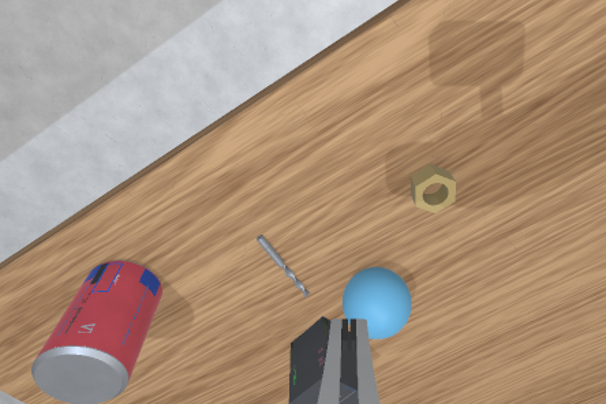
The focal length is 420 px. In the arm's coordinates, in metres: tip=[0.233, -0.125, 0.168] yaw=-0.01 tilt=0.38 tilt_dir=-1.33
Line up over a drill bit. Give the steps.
Drill bit: pixel (280, 262)
Where the gripper would land: (322, 103)
Error right in the picture ≈ -0.048 m
Error up in the picture ≈ -0.169 m
Picture right, in the arm's axes = (cos(yaw), sin(yaw)) = (cos(-0.01), sin(-0.01)) = (1.000, -0.010)
Picture up, in the arm's axes = (-sin(yaw), cos(yaw)) = (0.010, 1.000)
Move = error right × picture right + error up × picture up = -0.048 × (1.000, -0.010) + (-0.169) × (0.010, 1.000) = (-0.050, -0.169) m
Goal = tip + move = (0.233, -0.125) + (-0.050, -0.169) = (0.183, -0.294) m
Length of the move = √((-0.050)² + (-0.169)²) = 0.176 m
Lined up to begin with (within 0.02 m)? 0.176 ≥ 0.02, so no
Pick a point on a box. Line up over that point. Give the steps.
Box: pixel (311, 370)
Where the gripper would land: (322, 103)
Error right in the picture ≈ -0.021 m
Error up in the picture ≈ -0.276 m
Picture right, in the arm's axes = (cos(yaw), sin(yaw)) = (cos(-0.01), sin(-0.01)) = (1.000, -0.010)
Picture up, in the arm's axes = (-sin(yaw), cos(yaw)) = (0.010, 1.000)
Move = error right × picture right + error up × picture up = -0.021 × (1.000, -0.010) + (-0.276) × (0.010, 1.000) = (-0.024, -0.276) m
Goal = tip + move = (0.233, -0.125) + (-0.024, -0.276) = (0.209, -0.401) m
Length of the move = √((-0.024)² + (-0.276)²) = 0.277 m
Lined up to begin with (within 0.02 m)? 0.277 ≥ 0.02, so no
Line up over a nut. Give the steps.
Nut: pixel (436, 197)
Where the gripper would land: (322, 103)
Error right in the picture ≈ 0.108 m
Error up in the picture ≈ -0.097 m
Picture right, in the arm's axes = (cos(yaw), sin(yaw)) = (cos(-0.01), sin(-0.01)) = (1.000, -0.010)
Picture up, in the arm's axes = (-sin(yaw), cos(yaw)) = (0.010, 1.000)
Move = error right × picture right + error up × picture up = 0.108 × (1.000, -0.010) + (-0.097) × (0.010, 1.000) = (0.107, -0.098) m
Goal = tip + move = (0.233, -0.125) + (0.107, -0.098) = (0.340, -0.223) m
Length of the move = √(0.107² + (-0.098)²) = 0.145 m
Lined up to begin with (within 0.02 m)? 0.145 ≥ 0.02, so no
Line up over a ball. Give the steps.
Ball: pixel (378, 300)
Where the gripper would land: (322, 103)
Error right in the picture ≈ 0.047 m
Error up in the picture ≈ -0.180 m
Picture right, in the arm's axes = (cos(yaw), sin(yaw)) = (cos(-0.01), sin(-0.01)) = (1.000, -0.010)
Picture up, in the arm's axes = (-sin(yaw), cos(yaw)) = (0.010, 1.000)
Move = error right × picture right + error up × picture up = 0.047 × (1.000, -0.010) + (-0.180) × (0.010, 1.000) = (0.045, -0.180) m
Goal = tip + move = (0.233, -0.125) + (0.045, -0.180) = (0.278, -0.305) m
Length of the move = √(0.045² + (-0.180)²) = 0.186 m
Lined up to begin with (within 0.02 m)? 0.186 ≥ 0.02, so no
